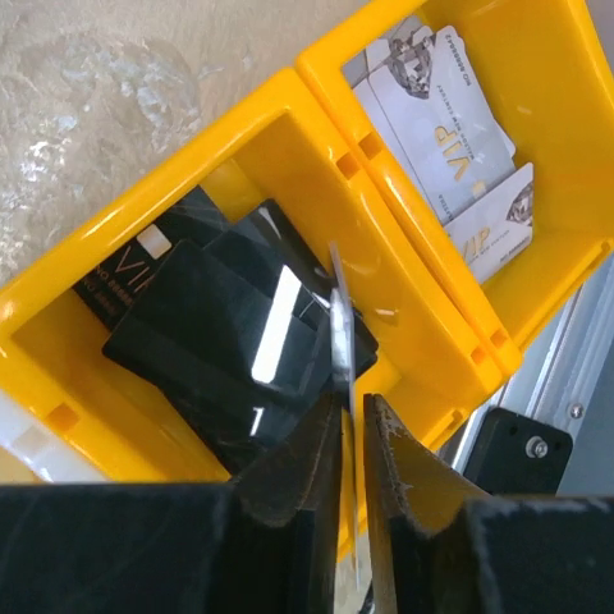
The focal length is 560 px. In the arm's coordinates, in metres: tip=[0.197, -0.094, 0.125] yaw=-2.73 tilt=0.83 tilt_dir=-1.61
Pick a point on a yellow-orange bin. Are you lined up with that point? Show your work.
Yellow-orange bin: at (540, 67)
Spot straight below the gripper: (258, 358)
Offset right in the picture ≈ 0.118 m
Offset up in the picture ≈ 0.125 m
Picture right, in the arm's axes = (cos(yaw), sin(yaw)) = (cos(-2.73), sin(-2.73)) = (-0.916, -0.400)
Picture up, in the arm's axes = (-sin(yaw), cos(yaw)) = (0.400, -0.916)
Move = offset right × picture right + offset up × picture up = 0.118 × (-0.916, -0.400) + 0.125 × (0.400, -0.916) = (-0.058, -0.162) m
Goal = tip + move = (0.197, -0.094) + (-0.058, -0.162) = (0.139, -0.256) m
Length of the move = √((-0.058)² + (-0.162)²) = 0.172 m
Lined up (within 0.02 m)? 0.172 ≥ 0.02, so no
